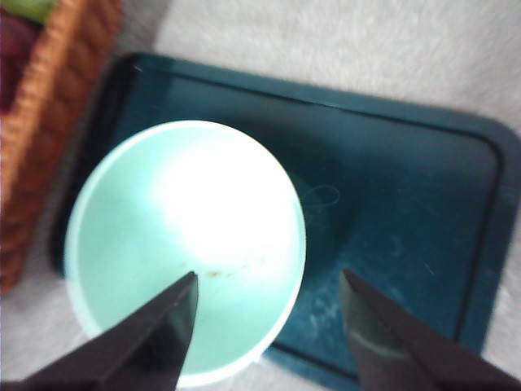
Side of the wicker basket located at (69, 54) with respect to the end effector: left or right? left
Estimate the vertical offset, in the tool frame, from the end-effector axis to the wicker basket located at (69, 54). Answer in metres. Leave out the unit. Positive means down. -0.070
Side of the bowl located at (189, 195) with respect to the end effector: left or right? left
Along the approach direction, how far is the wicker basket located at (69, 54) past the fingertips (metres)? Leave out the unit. 0.134
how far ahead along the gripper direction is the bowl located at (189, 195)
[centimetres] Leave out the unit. 10.6
